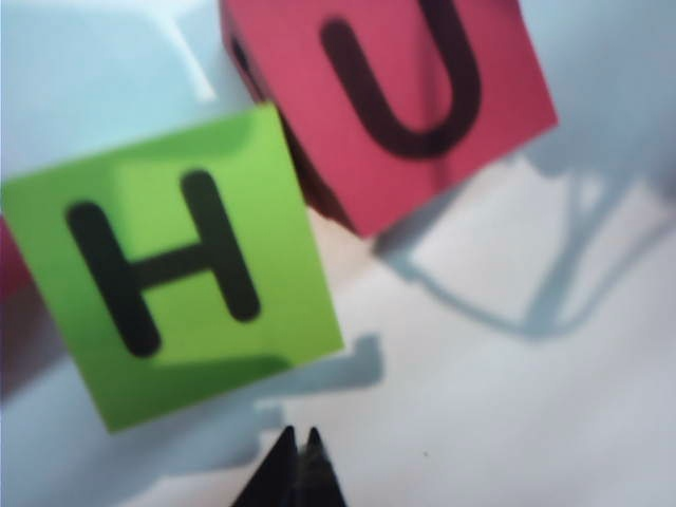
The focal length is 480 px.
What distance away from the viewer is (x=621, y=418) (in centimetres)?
19.1

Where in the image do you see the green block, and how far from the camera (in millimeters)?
(174,275), 91 millimeters

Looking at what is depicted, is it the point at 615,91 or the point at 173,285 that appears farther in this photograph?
the point at 615,91

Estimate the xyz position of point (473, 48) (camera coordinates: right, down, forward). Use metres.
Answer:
(0.024, -0.040, 0.093)

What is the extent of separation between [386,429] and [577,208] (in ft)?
0.33

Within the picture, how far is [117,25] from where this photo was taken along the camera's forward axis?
0.12 meters

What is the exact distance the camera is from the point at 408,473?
17.4cm

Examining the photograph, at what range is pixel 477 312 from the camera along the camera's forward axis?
0.544 ft

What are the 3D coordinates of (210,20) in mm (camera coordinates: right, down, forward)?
(-36, -62, 127)

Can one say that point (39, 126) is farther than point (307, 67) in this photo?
Yes

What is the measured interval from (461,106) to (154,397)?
3.28 inches

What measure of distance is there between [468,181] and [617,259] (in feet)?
0.22

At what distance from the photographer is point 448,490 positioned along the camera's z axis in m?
0.18

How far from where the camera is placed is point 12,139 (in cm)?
12.3

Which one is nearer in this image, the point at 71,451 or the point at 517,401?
the point at 71,451

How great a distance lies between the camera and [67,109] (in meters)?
0.12

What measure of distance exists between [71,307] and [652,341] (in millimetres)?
196

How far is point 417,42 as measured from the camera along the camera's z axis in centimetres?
9.0

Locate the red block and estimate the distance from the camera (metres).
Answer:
(396,100), 0.092 metres
